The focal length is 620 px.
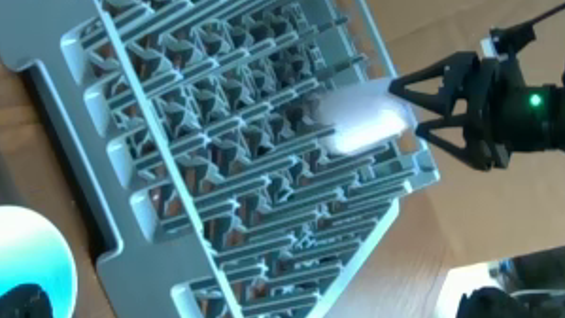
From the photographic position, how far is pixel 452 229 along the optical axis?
1.081 metres

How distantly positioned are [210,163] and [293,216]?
91mm

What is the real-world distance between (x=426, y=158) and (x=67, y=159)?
0.522m

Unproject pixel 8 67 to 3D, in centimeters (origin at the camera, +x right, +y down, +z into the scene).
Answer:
(-19.9, -6.6, 43.3)

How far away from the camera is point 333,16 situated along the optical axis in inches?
31.86

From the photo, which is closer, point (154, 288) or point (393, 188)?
point (154, 288)

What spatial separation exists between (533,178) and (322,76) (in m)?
0.413

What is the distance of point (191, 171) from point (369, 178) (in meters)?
0.341

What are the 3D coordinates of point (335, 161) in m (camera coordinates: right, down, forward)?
(0.064, 0.002, 0.758)

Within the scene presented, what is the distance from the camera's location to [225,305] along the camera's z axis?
42.6cm

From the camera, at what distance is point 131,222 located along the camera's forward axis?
1.407ft

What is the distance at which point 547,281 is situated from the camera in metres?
3.476

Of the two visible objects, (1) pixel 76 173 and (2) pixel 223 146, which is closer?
(1) pixel 76 173

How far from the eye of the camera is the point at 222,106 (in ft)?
2.015

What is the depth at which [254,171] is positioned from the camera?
0.568m

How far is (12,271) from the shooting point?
0.337 m

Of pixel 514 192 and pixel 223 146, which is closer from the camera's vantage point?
pixel 223 146

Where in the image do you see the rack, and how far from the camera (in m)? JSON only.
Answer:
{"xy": [184, 46], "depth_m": 0.589}
